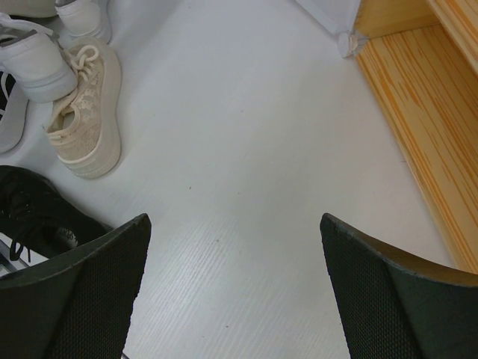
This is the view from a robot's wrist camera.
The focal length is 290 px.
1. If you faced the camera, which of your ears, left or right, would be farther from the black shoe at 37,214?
left
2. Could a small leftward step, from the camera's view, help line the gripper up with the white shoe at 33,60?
yes
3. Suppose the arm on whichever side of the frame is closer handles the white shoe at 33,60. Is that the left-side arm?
yes
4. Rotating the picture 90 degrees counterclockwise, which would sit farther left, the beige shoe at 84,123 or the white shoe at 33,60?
the white shoe
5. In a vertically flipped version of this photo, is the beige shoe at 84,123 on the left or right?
left
